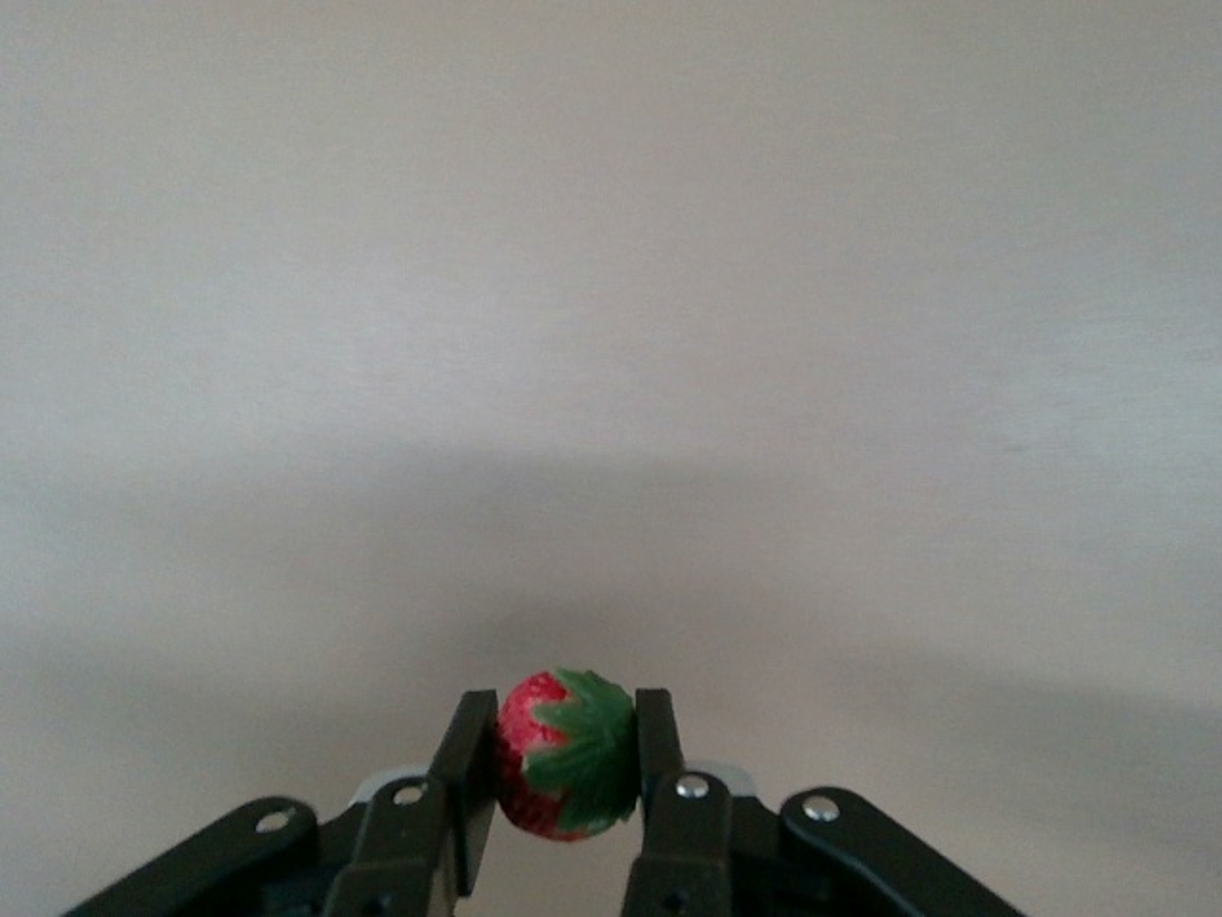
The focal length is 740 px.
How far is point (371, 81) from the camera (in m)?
0.33
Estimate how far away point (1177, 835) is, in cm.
24.2
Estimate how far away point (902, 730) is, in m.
0.27
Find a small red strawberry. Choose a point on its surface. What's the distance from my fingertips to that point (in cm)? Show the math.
Where the fingertips would meet: at (567, 730), depth ≈ 16.4 cm
Small red strawberry: at (566, 725), depth ≈ 14.3 cm
Forward = object depth − fingertip depth = 14.3 − 16.4 = -2.1 cm
Right of the fingertips ≈ 0.1 cm
Down from the fingertips ≈ -0.9 cm
Total distance = √(forward² + right² + down²) = √((-2.1)² + 0.1² + (-0.9)²) = 2.3 cm
